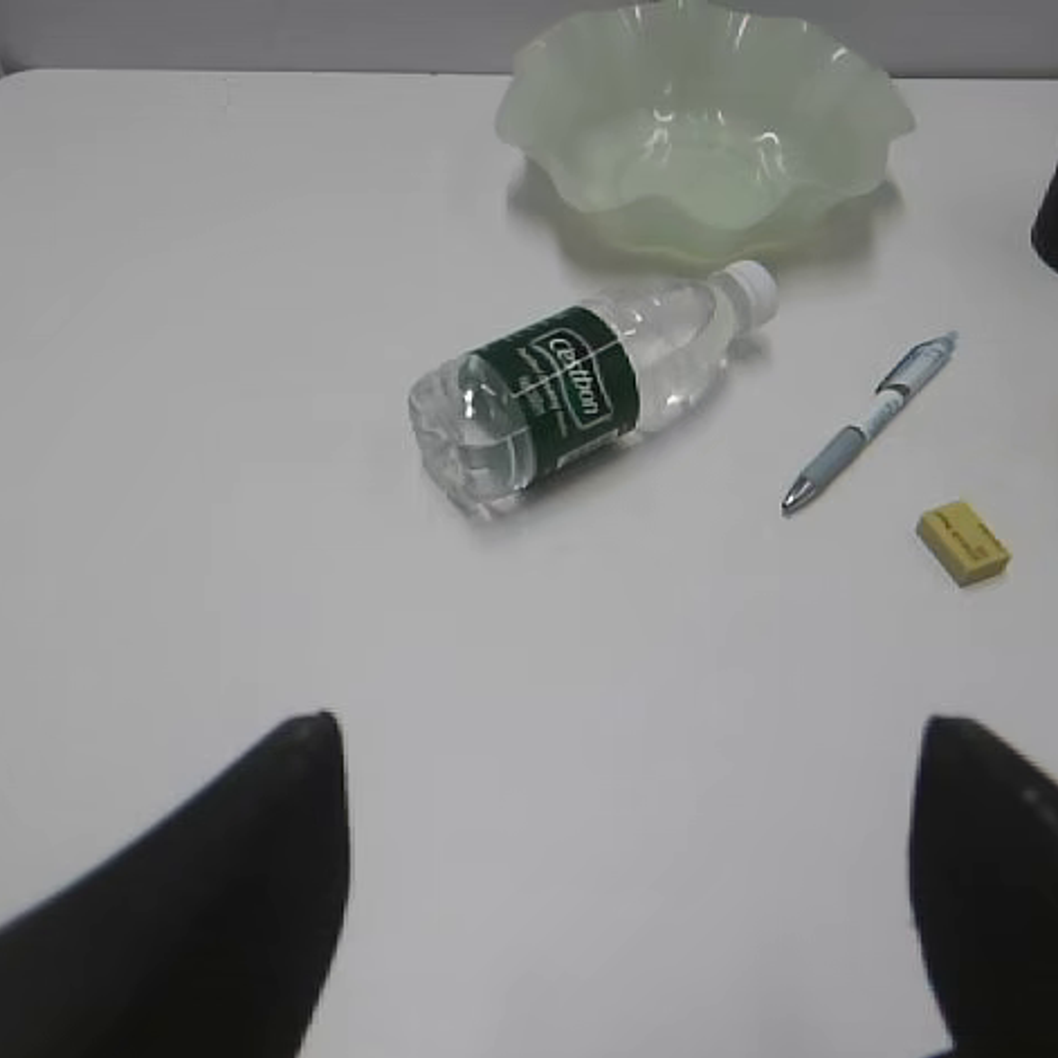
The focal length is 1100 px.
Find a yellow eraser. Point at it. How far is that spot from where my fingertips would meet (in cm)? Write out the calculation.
Where the fingertips would meet: at (625, 824), depth ≈ 12.0 cm
Yellow eraser: at (955, 537), depth ≈ 44.1 cm
Ahead = object depth - fingertip depth = 44.1 - 12.0 = 32.1 cm
Right of the fingertips ≈ 13.9 cm
Down from the fingertips ≈ -1.9 cm
Distance = √(ahead² + right² + down²) = √(32.1² + 13.9² + (-1.9)²) = 35.0 cm
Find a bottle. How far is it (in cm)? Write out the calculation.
Location: (616, 365)
Opposite edges: (569, 309), (626, 431)
Apparent span = √((626 - 569)² + (431 - 309)²) = 135 px
Real span ≈ 5.5 cm
Distance = focal length × real span / apparent span = 1100 × 5.5 / 135 = 44.8 cm
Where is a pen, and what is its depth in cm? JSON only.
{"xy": [926, 358], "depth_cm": 51.5}
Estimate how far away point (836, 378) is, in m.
0.517
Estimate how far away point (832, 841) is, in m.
0.366
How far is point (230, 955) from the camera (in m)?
0.089
